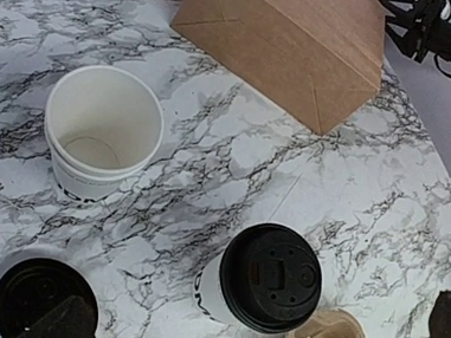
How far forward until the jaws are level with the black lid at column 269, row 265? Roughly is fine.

6in.

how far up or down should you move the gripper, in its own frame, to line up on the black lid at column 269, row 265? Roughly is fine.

5in down.

